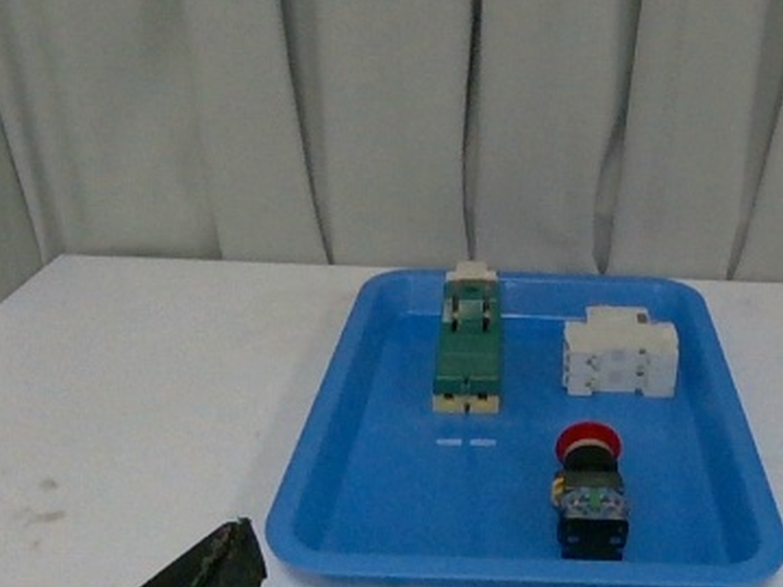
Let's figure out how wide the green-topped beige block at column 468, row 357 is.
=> 0.043 meters.
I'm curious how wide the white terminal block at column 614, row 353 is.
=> 0.075 meters.
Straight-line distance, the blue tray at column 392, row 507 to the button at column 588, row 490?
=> 0.114 meters.
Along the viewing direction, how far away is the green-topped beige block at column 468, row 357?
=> 0.577 meters.
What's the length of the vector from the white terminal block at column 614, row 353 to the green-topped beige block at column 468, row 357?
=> 0.096 meters.
